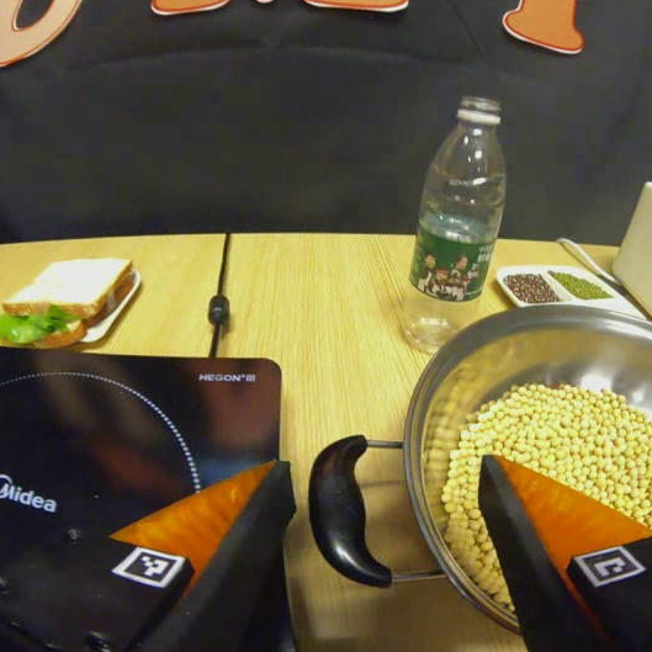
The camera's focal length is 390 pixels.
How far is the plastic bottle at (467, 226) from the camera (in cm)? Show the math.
True size ~ 5.4 cm
Opposite edges: (419, 218), (498, 232)
Size in the image = sqrt((498 - 419)**2 + (232 - 218)**2) = 80 px
Depth = focal length * true size / size in the image = 390 * 5.4 / 80 = 26.3 cm
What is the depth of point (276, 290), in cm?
35.9
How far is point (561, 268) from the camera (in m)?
0.44
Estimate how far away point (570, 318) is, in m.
0.24
